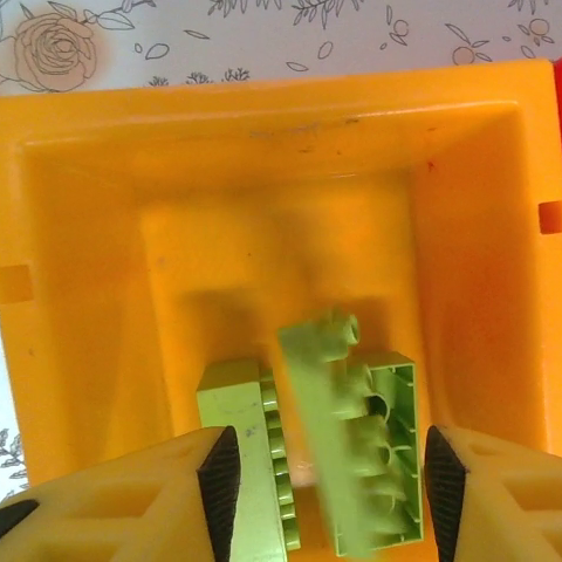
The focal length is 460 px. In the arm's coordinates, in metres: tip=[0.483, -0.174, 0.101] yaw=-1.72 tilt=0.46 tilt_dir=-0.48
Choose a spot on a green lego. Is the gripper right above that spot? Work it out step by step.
Green lego: at (357, 406)
Going straight down, the gripper lands at: (307, 392)
Gap right in the picture ≈ 0.015 m
Gap up in the picture ≈ -0.004 m
Picture right, in the arm's axes = (cos(yaw), sin(yaw)) = (cos(-1.72), sin(-1.72)) = (-0.149, -0.989)
Picture up, in the arm's axes = (-sin(yaw), cos(yaw)) = (0.989, -0.149)
Move = gap right * picture right + gap up * picture up = 0.015 * (-0.149, -0.989) + (-0.004) * (0.989, -0.149) = (-0.006, -0.014) m
Target = tip + move = (0.483, -0.174) + (-0.006, -0.014) = (0.477, -0.188) m
Length of the move = sqrt((-0.006)^2 + (-0.014)^2) = 0.015 m
Lined up (within 0.02 m)? 0.015 < 0.02, so yes
